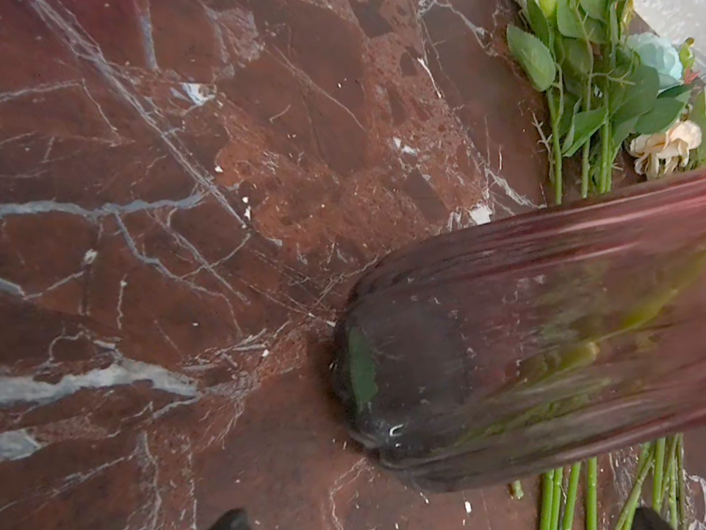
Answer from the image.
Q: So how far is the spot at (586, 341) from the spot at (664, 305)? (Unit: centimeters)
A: 2.4 cm
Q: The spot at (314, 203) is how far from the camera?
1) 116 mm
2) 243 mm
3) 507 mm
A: 2
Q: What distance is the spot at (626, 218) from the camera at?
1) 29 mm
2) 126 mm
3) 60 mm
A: 2
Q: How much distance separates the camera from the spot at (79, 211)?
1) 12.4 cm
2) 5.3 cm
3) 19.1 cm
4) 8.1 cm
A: 3
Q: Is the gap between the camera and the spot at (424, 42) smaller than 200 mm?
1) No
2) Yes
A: 1
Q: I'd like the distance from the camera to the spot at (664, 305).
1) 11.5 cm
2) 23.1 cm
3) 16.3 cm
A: 1
